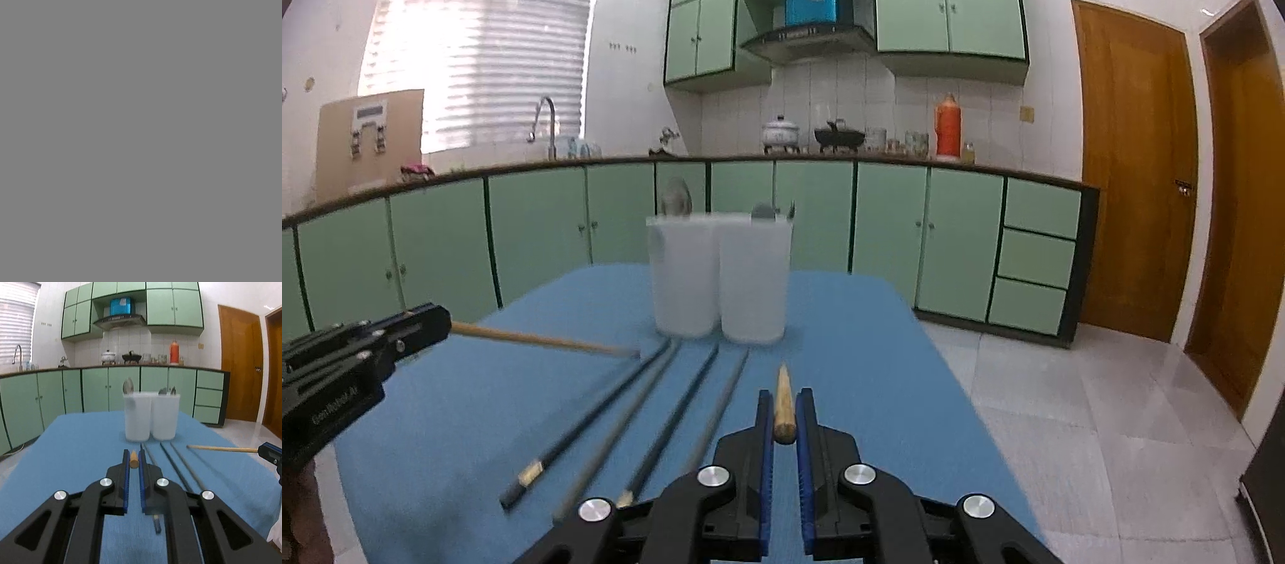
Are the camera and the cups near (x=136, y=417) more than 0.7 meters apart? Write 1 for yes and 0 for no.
0
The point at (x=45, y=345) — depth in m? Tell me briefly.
Close to 1.73 meters.
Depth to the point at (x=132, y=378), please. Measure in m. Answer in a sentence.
The camera is 1.92 meters from the point at (x=132, y=378).
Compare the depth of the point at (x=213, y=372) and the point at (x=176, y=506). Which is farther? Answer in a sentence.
The farther one is the point at (x=213, y=372).
